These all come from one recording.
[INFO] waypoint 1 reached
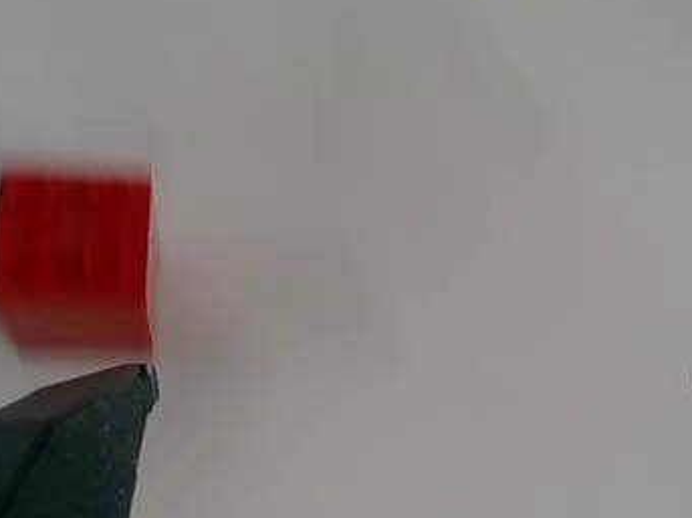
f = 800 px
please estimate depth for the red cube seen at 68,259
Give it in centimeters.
17.8

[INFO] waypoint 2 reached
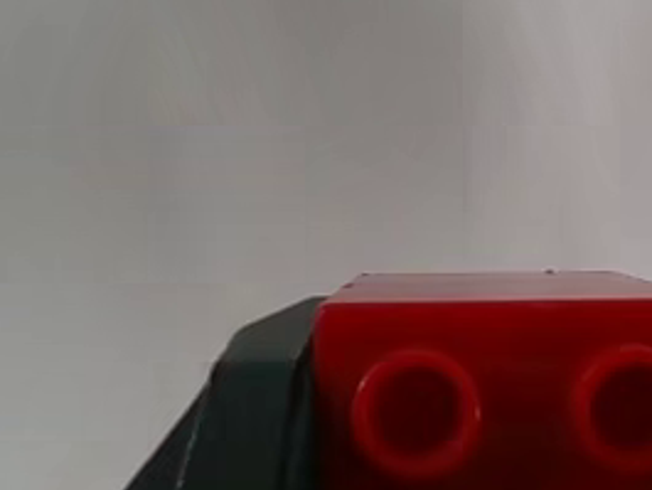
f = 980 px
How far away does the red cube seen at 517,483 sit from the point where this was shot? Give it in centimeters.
7.2

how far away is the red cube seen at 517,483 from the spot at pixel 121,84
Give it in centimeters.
12.9

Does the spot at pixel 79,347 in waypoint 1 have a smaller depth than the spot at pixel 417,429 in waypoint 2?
no

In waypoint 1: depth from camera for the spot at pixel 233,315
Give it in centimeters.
21.3

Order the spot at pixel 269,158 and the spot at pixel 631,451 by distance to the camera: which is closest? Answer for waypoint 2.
spot at pixel 631,451

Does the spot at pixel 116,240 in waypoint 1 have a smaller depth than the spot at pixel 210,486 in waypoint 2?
no

